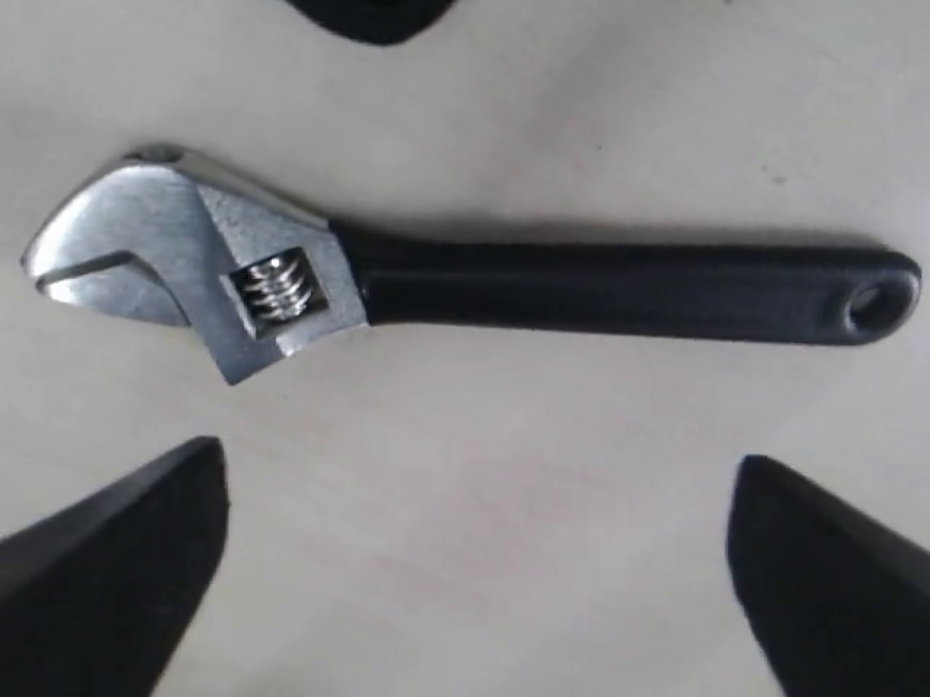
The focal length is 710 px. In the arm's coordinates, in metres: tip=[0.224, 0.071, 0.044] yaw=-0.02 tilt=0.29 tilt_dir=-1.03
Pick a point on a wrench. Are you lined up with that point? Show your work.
Wrench: pixel (481, 276)
Going straight down, the gripper lands at: (431, 329)
Offset right in the picture ≈ 0.011 m
Offset up in the picture ≈ 0.018 m
Picture right, in the arm's axes = (cos(yaw), sin(yaw)) = (cos(-0.02), sin(-0.02)) = (1.000, -0.020)
Picture up, in the arm's axes = (-sin(yaw), cos(yaw)) = (0.020, 1.000)
Move = offset right · picture right + offset up · picture up = 0.011 · (1.000, -0.020) + 0.018 · (0.020, 1.000) = (0.011, 0.018) m
Goal = tip + move = (0.224, 0.071) + (0.011, 0.018) = (0.235, 0.089) m
Length of the move = √(0.011² + 0.018²) = 0.021 m
Lined up (within 0.02 m)? 0.021 ≥ 0.02, so no
